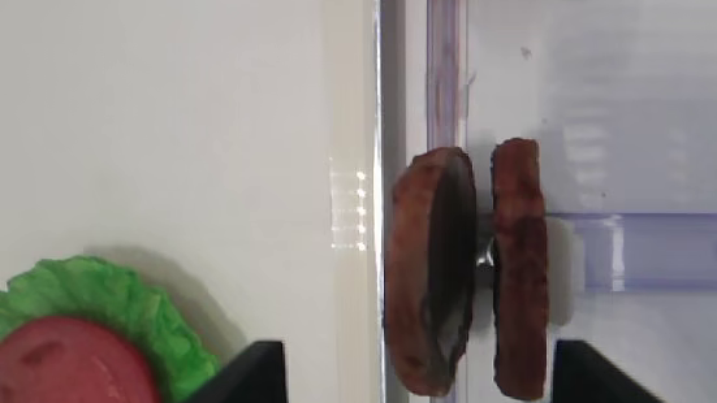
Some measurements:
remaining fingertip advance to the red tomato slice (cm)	12.6
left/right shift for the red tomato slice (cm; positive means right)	-14.2
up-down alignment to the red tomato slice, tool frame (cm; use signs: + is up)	-8.6
